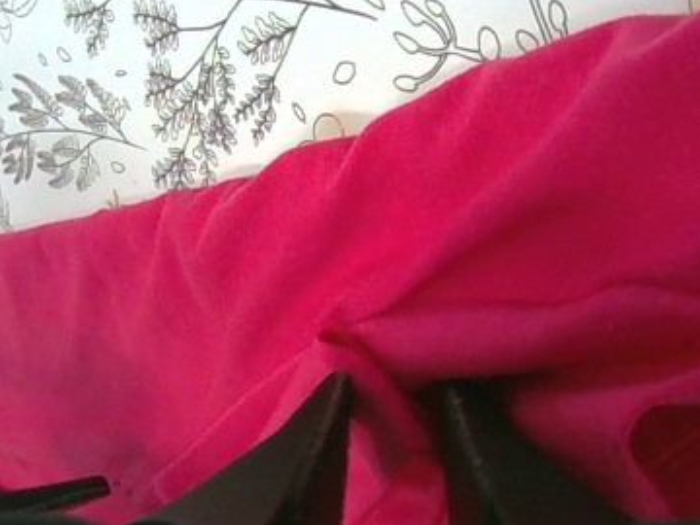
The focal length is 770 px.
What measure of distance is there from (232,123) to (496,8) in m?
0.076

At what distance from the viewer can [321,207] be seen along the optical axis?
0.150 m

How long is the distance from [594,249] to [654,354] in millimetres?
17

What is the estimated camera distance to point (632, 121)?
0.098 metres

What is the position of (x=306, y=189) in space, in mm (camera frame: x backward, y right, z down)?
(-155, -9, -15)

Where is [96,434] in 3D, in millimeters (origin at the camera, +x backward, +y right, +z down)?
(-270, -88, 60)

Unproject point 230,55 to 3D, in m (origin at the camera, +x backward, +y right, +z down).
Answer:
(-0.177, -0.027, -0.047)

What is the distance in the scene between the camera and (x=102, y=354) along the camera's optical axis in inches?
9.75

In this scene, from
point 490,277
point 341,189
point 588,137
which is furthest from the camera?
point 341,189

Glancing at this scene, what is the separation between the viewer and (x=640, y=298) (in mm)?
104

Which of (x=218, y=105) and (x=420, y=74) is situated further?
(x=218, y=105)

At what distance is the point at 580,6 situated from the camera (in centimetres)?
11.7

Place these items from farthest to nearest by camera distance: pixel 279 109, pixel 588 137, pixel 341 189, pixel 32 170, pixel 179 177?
pixel 32 170, pixel 179 177, pixel 279 109, pixel 341 189, pixel 588 137

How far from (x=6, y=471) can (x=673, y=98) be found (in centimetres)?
33.0

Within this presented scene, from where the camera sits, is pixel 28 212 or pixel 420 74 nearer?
pixel 420 74

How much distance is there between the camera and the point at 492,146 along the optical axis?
0.124 metres

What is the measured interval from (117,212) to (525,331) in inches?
5.52

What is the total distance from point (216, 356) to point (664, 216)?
5.00 inches

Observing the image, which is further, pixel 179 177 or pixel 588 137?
pixel 179 177

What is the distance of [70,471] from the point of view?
0.291 meters

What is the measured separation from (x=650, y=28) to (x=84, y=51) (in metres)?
0.165

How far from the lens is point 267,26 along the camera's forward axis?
16.6cm

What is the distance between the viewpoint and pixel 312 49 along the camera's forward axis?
0.520 feet
